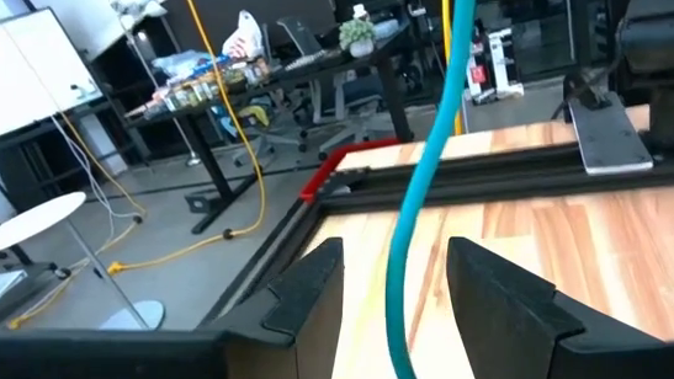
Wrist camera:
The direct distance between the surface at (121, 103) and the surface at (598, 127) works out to 471 cm.
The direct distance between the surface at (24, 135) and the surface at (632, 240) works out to 465 cm.
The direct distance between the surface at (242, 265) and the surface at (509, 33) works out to 235 cm.
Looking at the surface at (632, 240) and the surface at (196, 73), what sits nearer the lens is the surface at (632, 240).
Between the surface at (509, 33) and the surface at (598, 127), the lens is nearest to the surface at (598, 127).
